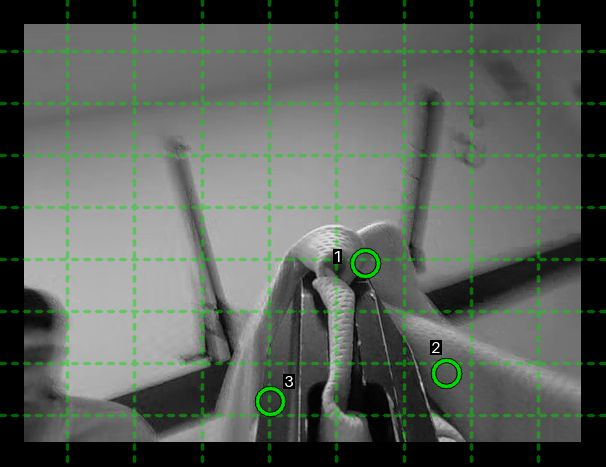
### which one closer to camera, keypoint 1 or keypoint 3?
keypoint 3

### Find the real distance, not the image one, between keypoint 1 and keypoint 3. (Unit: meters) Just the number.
0.053

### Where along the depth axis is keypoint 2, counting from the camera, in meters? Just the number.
0.086

